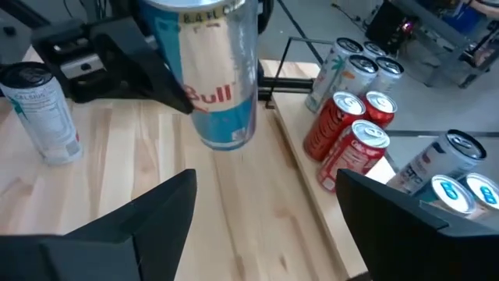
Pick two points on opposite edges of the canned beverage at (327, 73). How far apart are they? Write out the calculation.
Physical size ≈ 15.8 cm
Endpoints: (305, 103), (353, 40)
Size in the image = √((353 - 305)² + (103 - 40)²) = 79 px
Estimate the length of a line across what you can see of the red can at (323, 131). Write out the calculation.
Physical size ≈ 12.7 cm
Endpoints: (305, 151), (356, 97)
Size in the image = √((356 - 305)² + (151 - 97)²) = 74 px
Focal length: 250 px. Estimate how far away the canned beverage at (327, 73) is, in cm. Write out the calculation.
Distance = focal length × physical size / size in the image = 250 × 15.8 / 79 = 50.0 cm
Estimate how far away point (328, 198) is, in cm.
42.1
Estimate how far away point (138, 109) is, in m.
0.52
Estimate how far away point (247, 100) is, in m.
0.16
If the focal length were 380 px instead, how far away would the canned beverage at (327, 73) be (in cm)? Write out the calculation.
Distance = focal length × physical size / size in the image = 380 × 15.8 / 79 = 76.0 cm
